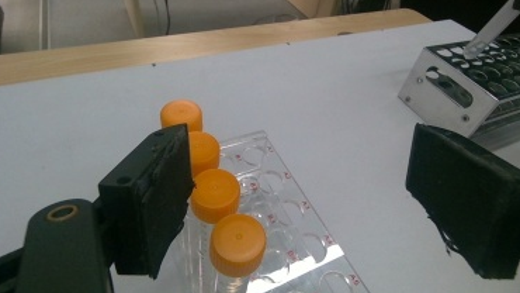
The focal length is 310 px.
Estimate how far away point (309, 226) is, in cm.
17.7
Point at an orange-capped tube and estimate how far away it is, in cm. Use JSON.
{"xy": [205, 148], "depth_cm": 13.9}
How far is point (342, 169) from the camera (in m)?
0.303
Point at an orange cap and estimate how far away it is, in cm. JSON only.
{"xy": [238, 237], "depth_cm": 11.1}
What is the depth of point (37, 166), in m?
0.258
